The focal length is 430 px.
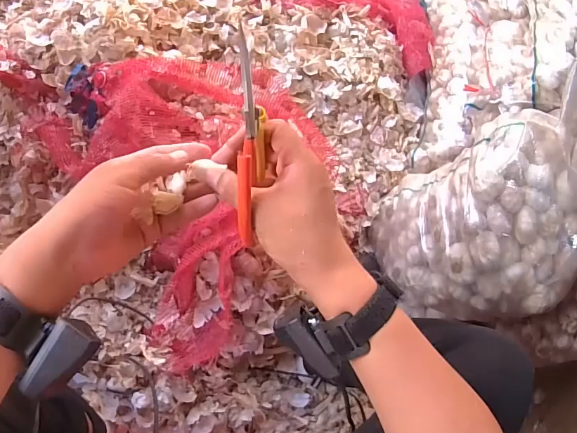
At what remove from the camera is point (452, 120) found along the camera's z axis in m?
0.908

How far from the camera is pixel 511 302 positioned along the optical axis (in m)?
0.607

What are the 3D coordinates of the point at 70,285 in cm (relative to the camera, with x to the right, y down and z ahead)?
(-16.0, 5.0, 28.9)

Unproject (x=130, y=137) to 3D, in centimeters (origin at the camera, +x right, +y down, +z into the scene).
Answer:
(-25.9, -13.9, 69.3)

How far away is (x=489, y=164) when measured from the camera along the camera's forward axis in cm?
57.0

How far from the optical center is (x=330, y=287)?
31.2 centimetres

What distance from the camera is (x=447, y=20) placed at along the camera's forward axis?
0.983m

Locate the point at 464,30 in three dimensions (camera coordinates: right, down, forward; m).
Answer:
(0.463, -0.462, 0.947)

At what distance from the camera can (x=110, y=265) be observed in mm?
326

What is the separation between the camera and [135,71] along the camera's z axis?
0.682m

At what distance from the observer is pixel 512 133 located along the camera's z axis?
57.1 centimetres

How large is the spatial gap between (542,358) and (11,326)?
0.968m

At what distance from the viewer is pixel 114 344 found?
69.6cm
